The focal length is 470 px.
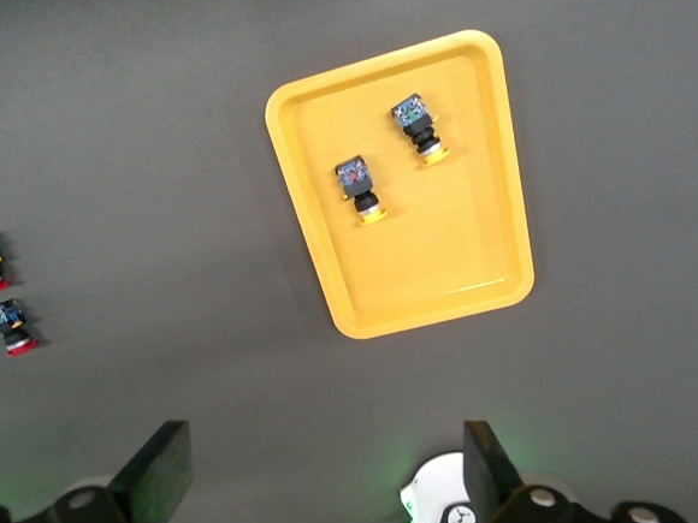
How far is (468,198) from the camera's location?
0.579 m

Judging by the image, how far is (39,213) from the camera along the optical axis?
0.608m

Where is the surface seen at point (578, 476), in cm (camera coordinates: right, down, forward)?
(37.1, 34.9, 73.9)

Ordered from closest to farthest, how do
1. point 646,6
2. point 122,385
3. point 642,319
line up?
point 646,6
point 642,319
point 122,385

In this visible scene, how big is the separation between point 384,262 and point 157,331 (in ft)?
1.124

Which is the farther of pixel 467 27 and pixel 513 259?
pixel 513 259

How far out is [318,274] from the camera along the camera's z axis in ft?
1.960

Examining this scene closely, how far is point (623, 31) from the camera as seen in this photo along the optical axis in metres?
0.508

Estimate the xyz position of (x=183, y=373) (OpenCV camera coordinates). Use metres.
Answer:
(-0.248, 0.168, 0.692)

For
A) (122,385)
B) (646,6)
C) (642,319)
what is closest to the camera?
(646,6)

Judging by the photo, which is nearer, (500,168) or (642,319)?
(500,168)

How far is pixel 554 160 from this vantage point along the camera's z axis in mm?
560

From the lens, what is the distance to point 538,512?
9.8cm

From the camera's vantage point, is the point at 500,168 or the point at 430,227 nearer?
the point at 500,168

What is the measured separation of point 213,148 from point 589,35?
0.445m

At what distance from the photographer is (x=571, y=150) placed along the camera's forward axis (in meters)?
0.555

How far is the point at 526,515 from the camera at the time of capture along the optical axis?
0.098 meters

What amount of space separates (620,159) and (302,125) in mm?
381

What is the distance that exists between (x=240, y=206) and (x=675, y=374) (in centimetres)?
65.8

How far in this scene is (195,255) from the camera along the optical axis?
0.622 meters

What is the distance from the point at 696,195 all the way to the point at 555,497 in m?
0.616

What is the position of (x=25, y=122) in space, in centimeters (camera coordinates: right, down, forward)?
(-39.4, -17.0, 56.6)

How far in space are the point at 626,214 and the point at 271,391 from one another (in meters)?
0.543
